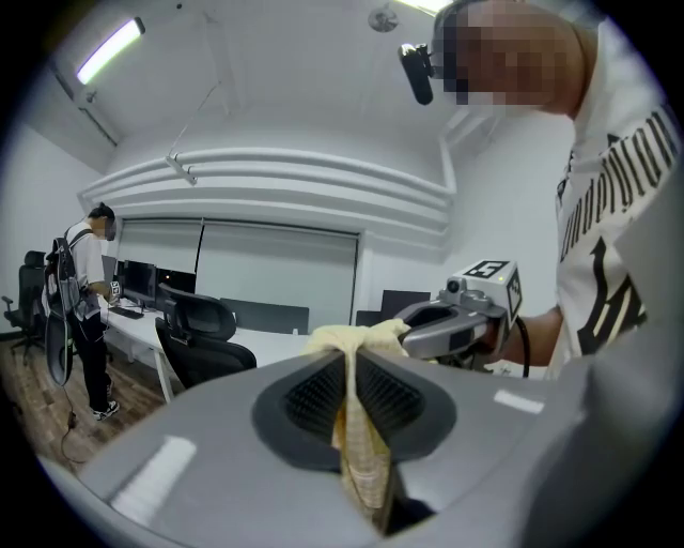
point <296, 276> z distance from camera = 1.59 meters.
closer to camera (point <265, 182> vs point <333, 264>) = Point <265, 182>.
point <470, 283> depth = 0.19 meters.
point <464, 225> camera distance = 1.45 meters.
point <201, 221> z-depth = 1.40 meters.
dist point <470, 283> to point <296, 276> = 1.54 meters.
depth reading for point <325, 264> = 1.64 meters.
